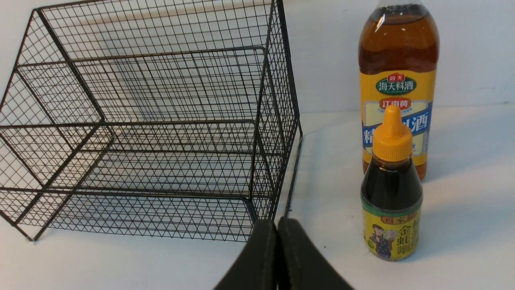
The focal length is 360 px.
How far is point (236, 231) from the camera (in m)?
0.46
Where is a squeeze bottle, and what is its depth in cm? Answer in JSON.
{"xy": [392, 189], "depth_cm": 32.6}
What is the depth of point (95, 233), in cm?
51.4
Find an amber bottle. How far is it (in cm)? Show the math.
Position in the image: (396, 60)
Edges: (359, 83), (433, 91)
Span in the image = sqrt((433 - 359)^2 + (91 - 83)^2) = 74 px
Actual span: about 7.3 cm
Distance = focal length * actual span / span in the image = 360 * 7.3 / 74 = 35.5 cm
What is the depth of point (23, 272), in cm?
48.7
